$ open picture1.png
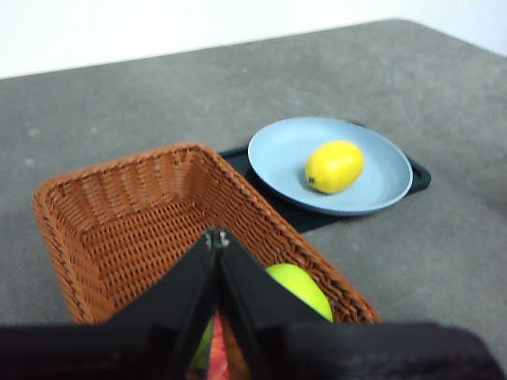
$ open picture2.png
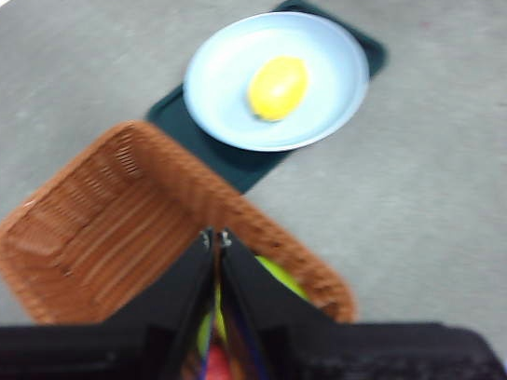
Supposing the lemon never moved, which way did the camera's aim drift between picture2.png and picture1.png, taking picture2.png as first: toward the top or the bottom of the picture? the top
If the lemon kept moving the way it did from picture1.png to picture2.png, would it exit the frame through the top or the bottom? the top
